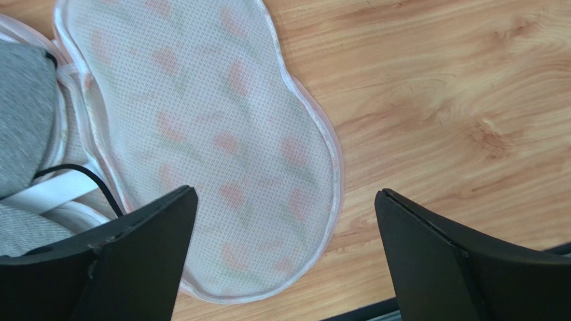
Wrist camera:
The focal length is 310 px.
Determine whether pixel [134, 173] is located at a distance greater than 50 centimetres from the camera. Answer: no
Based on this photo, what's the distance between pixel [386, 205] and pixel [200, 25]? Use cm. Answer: about 21.2 centimetres
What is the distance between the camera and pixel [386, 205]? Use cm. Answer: about 13.5 centimetres
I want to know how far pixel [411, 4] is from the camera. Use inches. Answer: about 11.0 inches
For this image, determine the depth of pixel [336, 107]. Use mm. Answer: about 280 millimetres
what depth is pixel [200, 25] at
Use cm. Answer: about 25.6 centimetres
